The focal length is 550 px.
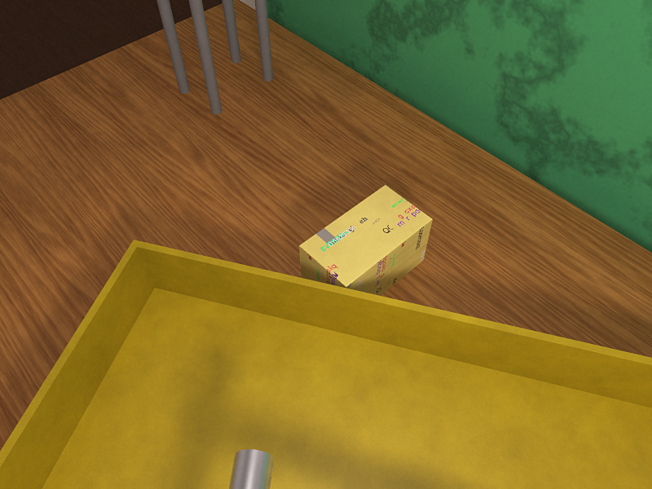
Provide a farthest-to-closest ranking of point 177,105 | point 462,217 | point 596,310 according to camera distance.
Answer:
1. point 177,105
2. point 462,217
3. point 596,310

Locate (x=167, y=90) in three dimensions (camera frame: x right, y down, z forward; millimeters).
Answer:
(-236, -230, 827)

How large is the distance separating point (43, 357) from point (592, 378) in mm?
529

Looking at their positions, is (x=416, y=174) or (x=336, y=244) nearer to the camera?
(x=336, y=244)

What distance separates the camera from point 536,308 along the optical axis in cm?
59.0

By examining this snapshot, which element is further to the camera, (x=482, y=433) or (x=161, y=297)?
(x=161, y=297)

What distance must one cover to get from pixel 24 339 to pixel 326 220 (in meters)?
0.348

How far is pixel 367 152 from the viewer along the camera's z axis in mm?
741

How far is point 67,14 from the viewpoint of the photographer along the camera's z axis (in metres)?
2.543

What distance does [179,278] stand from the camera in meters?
0.573

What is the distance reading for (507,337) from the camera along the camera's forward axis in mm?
493

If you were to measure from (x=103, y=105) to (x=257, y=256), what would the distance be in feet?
1.206

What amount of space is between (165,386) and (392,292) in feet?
0.823

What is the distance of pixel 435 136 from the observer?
761 millimetres

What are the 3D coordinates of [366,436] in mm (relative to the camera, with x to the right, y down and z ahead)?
(37, 174, 503)

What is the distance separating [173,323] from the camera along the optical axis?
22.69 inches

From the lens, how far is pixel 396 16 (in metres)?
0.813
